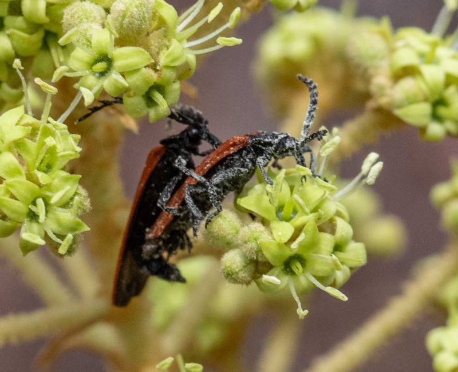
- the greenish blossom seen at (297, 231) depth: 6 centimeters.
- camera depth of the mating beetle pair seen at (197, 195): 7 centimeters.
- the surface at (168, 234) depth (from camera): 7 centimeters.
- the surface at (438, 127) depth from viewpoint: 7 centimeters.
